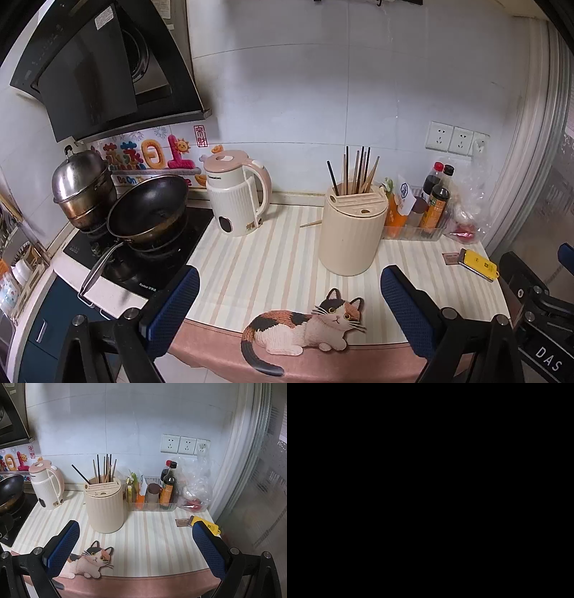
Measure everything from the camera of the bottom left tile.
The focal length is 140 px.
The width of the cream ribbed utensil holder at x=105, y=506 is 5.9 in.
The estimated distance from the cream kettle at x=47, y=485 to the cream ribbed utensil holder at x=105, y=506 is 12.4 in.
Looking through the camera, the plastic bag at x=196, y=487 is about 25.8 in away.
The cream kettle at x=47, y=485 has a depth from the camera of 20.8 in.
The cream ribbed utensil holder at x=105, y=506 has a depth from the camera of 18.4 in.
